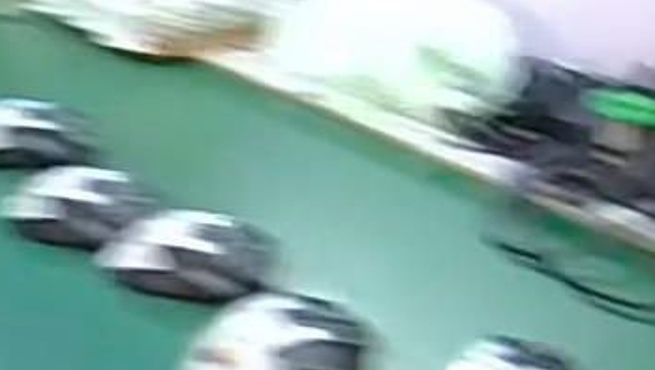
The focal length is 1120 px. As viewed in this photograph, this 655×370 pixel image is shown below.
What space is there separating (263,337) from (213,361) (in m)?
0.033

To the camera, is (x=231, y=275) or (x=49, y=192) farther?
(x=49, y=192)

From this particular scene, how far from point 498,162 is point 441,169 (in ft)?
0.170

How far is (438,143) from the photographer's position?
1070 millimetres

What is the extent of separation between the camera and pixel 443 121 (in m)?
1.096

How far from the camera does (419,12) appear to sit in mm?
1218

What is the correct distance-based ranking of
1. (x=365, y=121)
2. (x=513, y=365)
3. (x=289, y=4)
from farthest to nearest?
(x=289, y=4)
(x=365, y=121)
(x=513, y=365)

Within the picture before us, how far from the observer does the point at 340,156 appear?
3.513 feet

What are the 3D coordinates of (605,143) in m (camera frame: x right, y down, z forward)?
(0.248, -0.037, 0.982)

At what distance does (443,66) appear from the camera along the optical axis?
1141 mm

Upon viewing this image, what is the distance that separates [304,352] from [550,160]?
38.0cm

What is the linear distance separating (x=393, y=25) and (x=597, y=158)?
1.081 ft

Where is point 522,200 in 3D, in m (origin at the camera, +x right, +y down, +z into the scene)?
(0.166, 0.013, 0.945)

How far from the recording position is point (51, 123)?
1.003 metres

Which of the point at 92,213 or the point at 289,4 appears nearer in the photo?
the point at 92,213

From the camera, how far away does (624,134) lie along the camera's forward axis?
38.68 inches

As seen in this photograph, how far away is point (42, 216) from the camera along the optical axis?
2.854 feet

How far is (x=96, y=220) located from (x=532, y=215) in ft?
1.122

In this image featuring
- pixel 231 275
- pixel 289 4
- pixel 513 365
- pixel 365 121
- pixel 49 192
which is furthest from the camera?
pixel 289 4

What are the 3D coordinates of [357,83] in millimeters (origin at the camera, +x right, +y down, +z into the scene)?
(32, -105, 1174)

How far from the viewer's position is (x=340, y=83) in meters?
1.183

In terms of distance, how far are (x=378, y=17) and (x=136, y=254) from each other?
0.499m
